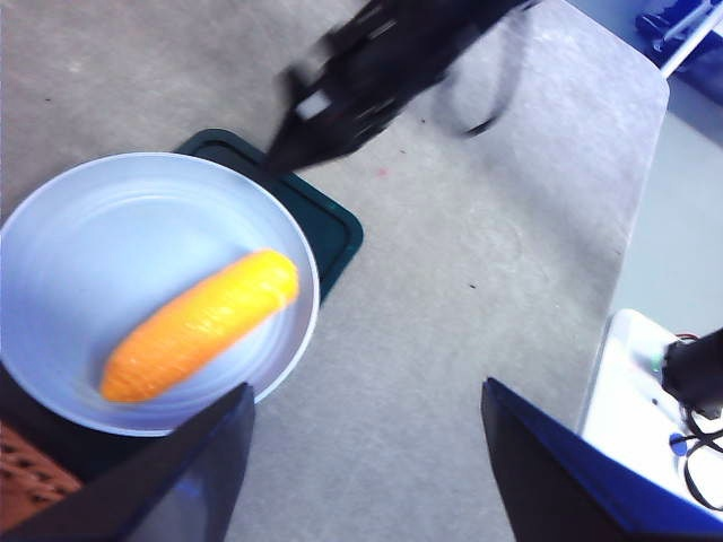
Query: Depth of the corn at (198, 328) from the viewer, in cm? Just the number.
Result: 32.4
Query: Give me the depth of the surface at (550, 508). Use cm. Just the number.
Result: 8.6
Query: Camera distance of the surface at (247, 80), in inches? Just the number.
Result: 19.0
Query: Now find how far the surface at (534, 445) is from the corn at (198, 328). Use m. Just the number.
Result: 0.271
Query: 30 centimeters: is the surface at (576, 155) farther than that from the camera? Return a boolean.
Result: true
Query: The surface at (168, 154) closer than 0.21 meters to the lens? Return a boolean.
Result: false
